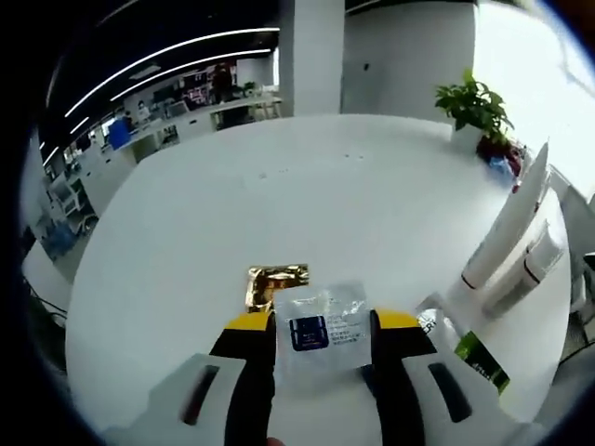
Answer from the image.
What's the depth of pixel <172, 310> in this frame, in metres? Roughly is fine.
0.16

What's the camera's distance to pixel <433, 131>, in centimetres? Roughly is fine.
85

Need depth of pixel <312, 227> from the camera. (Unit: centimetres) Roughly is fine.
26

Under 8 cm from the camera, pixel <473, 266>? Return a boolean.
False

